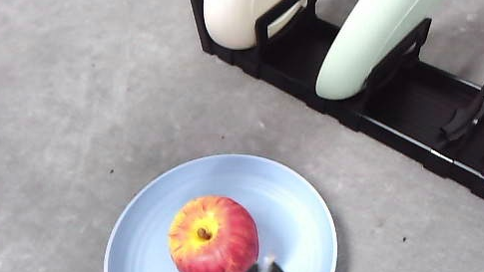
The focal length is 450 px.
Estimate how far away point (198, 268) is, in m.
0.346
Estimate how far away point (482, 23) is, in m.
0.547
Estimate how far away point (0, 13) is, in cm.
64.8
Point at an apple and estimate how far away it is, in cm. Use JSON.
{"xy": [213, 236], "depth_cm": 34.9}
